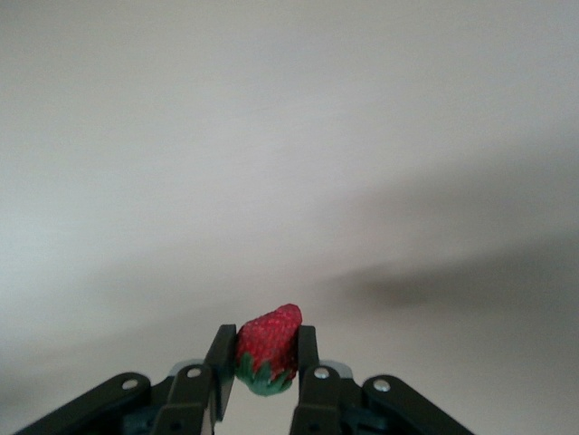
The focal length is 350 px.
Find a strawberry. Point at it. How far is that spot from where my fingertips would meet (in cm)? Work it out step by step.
Where the fingertips would meet: at (268, 346), depth ~ 16.4 cm
Strawberry: at (266, 351), depth ~ 14.2 cm
Ahead = object depth - fingertip depth = 14.2 - 16.4 = -2.2 cm
Right of the fingertips ~ 0.1 cm
Down from the fingertips ~ -0.6 cm
Total distance = sqrt(ahead**2 + right**2 + down**2) = sqrt((-2.2)**2 + 0.1**2 + (-0.6)**2) = 2.3 cm
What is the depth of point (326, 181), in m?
0.246
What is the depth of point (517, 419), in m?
0.240
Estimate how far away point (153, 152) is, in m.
0.276
